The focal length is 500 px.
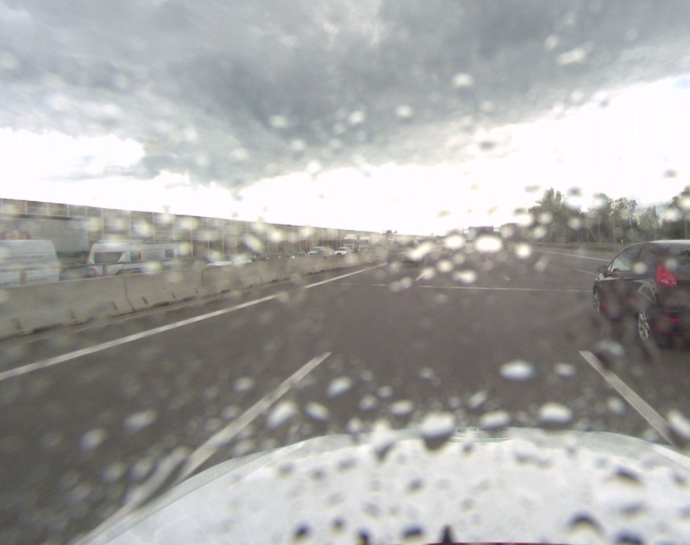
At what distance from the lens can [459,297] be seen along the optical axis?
13131 millimetres

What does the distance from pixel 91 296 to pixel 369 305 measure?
5620mm

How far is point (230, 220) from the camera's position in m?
78.8

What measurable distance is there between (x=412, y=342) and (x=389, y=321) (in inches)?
97.6

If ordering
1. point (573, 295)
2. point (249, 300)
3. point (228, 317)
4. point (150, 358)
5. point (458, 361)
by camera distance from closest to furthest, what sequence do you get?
point (458, 361)
point (150, 358)
point (228, 317)
point (573, 295)
point (249, 300)

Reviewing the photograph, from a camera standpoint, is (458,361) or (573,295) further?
(573,295)

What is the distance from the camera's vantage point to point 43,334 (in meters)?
10.1

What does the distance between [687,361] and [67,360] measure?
8.04 metres

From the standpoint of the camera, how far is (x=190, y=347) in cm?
848

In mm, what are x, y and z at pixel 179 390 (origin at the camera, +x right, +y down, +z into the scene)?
(-1647, 1209, 5997)

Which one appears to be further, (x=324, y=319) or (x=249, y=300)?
(x=249, y=300)

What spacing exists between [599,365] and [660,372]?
2.28 feet

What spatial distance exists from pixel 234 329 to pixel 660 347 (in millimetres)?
7152

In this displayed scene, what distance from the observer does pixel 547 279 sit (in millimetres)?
17674

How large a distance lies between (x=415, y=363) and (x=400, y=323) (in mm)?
3212

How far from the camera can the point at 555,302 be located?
11090 mm

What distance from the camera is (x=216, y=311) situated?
13.0 metres

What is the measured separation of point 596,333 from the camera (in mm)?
7361

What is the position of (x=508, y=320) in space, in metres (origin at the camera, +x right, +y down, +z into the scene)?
(3.08, 0.89, 9.05)

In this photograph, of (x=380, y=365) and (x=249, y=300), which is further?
(x=249, y=300)

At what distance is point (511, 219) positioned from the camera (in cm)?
7235

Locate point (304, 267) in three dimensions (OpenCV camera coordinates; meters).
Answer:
(-1.56, -0.30, 24.20)

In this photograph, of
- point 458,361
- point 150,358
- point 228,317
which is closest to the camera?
point 458,361
